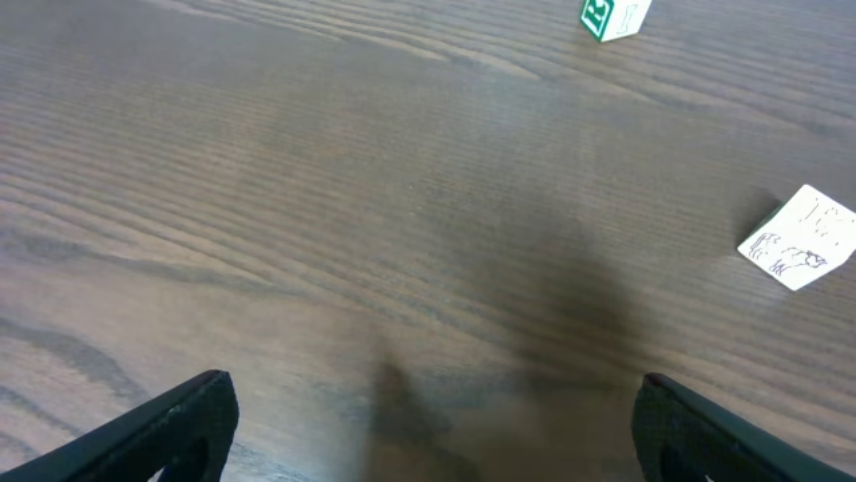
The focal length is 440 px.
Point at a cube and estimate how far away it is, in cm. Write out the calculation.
Location: (613, 24)
Opposite edges: (582, 21), (641, 21)
Size in the image = 641 − 582 = 59 px
True size ≈ 3.9 cm
Depth = focal length × true size / size in the image = 440 × 3.9 / 59 = 29.1 cm
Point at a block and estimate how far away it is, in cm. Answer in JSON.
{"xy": [800, 243], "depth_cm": 18.8}
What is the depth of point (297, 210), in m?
0.23
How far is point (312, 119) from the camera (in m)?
0.26
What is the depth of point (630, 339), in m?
0.19
